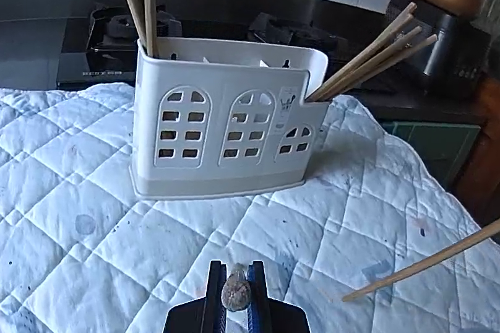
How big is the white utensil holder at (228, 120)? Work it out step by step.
Real size ≈ 15.6 cm
Edge pixels: (226, 196), (235, 40)
Apparent size = sqrt((235 - 226)^2 + (196 - 40)^2) = 156 px
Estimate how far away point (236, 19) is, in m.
1.065
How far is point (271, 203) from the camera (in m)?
0.401
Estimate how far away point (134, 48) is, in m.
0.724
